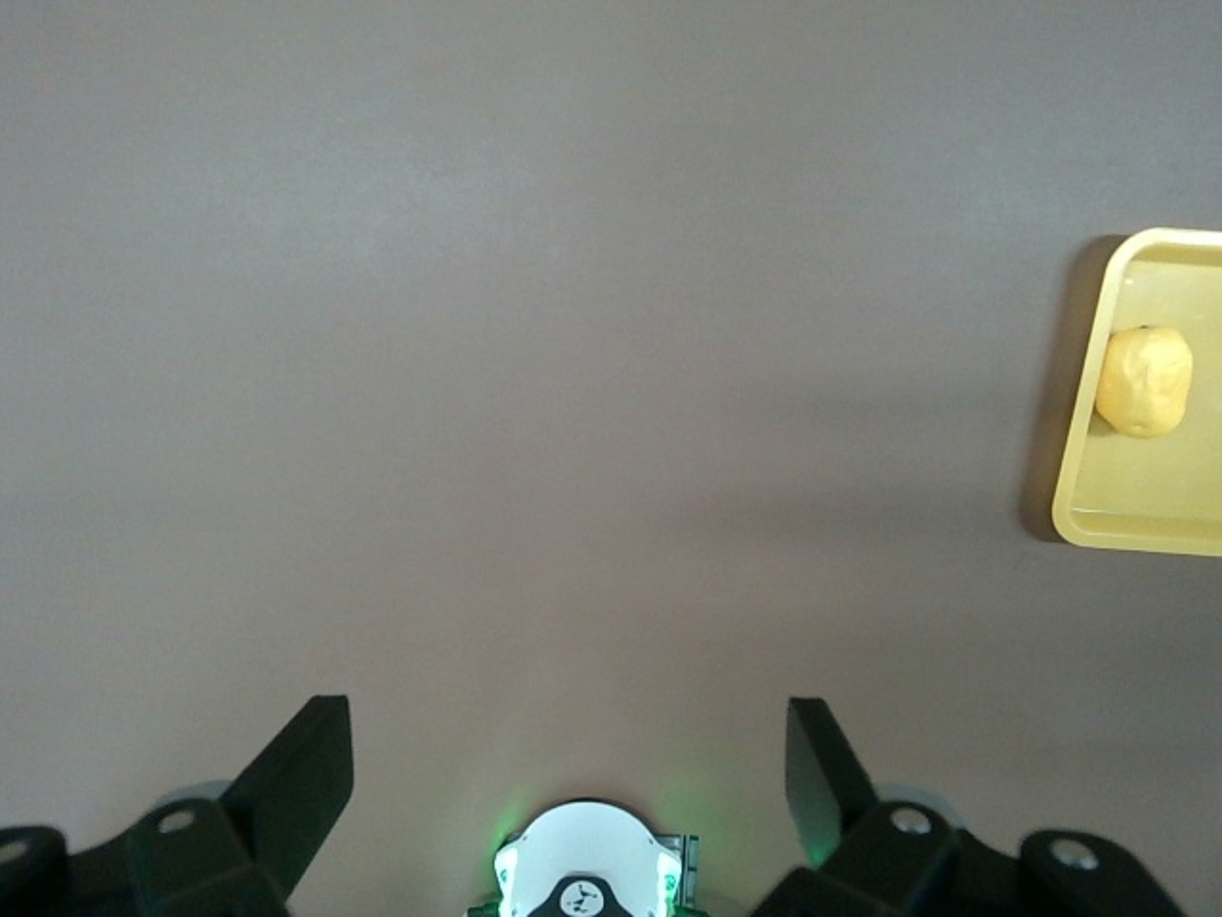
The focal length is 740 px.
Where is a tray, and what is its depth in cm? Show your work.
Pixel: (1135, 495)
Opposite edges: (1137, 235), (1137, 549)
Apparent size = 549 − 235 = 314 px
True size ≈ 26.2 cm
Distance from the camera = focal length × true size / apparent size = 740 × 26.2 / 314 = 61.7 cm
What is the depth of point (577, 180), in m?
0.602
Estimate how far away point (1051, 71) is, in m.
0.568
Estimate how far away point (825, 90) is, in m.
0.579
